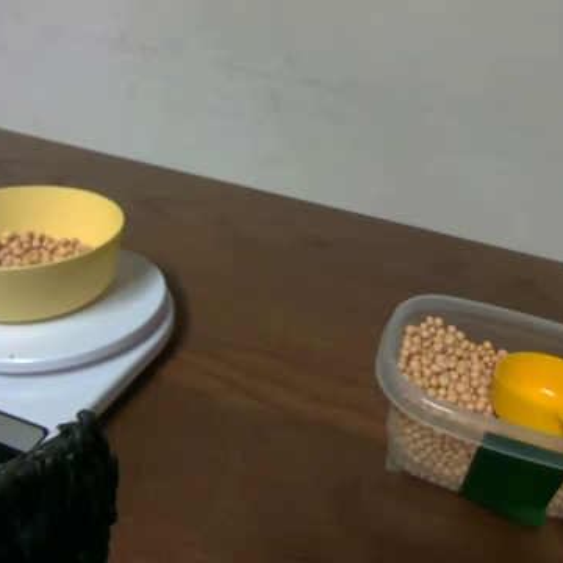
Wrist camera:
[request] Which of these is nearer to the robot's fingertips: the yellow scoop located at (554,393) or the bowl located at (16,285)?
[reply] yellow scoop
